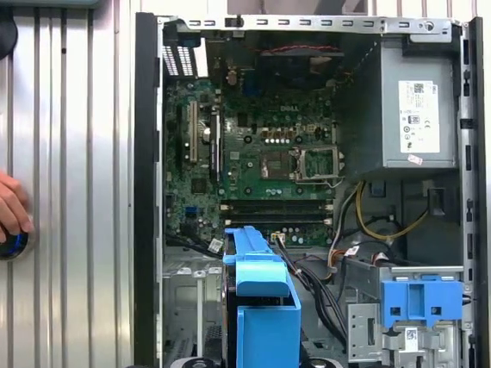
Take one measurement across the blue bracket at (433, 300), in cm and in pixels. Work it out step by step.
Real size ≈ 8.2 cm
Endpoints: (383, 302), (462, 300)
Size in the image = √((462 - 383)² + (302 - 300)²) = 79 px
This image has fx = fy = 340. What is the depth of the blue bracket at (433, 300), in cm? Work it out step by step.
Depth = focal length × real size / size in the image = 340 × 8.2 / 79 = 35.3 cm
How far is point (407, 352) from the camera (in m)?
0.352
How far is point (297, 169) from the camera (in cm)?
49.5
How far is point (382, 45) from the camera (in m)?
0.363
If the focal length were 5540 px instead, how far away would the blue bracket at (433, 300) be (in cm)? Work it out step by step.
Depth = focal length × real size / size in the image = 5540 × 8.2 / 79 = 575.0 cm
